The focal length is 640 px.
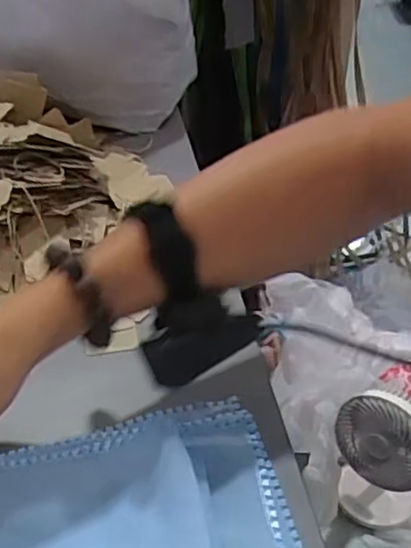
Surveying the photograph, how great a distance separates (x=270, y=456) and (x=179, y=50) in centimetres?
45.4

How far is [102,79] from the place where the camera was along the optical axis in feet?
2.129

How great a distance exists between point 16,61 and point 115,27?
0.099m

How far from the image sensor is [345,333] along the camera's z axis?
116.1 cm

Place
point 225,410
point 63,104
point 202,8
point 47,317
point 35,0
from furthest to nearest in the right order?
1. point 202,8
2. point 63,104
3. point 35,0
4. point 225,410
5. point 47,317

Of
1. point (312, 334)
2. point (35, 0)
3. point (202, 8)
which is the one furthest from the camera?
point (312, 334)

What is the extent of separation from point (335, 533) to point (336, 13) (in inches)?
34.59

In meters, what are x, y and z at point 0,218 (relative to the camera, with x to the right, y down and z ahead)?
(-0.158, -0.042, 0.491)

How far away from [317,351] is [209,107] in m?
0.444

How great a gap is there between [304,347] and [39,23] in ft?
2.370

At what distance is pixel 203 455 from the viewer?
1.298 feet

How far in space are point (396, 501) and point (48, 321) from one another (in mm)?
908

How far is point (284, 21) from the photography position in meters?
1.142

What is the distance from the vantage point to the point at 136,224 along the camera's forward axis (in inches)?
13.98

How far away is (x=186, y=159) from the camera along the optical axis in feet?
2.216

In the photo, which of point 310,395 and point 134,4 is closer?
point 134,4

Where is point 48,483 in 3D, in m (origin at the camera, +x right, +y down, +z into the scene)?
(-0.096, 0.129, 0.376)

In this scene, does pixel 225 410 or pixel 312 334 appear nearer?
pixel 225 410

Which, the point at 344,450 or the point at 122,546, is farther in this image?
the point at 344,450

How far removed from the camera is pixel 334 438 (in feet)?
3.294

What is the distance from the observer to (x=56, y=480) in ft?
1.240

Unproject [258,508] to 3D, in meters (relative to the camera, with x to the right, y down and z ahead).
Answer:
(0.032, 0.139, 0.371)

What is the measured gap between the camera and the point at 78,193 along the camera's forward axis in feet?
1.856
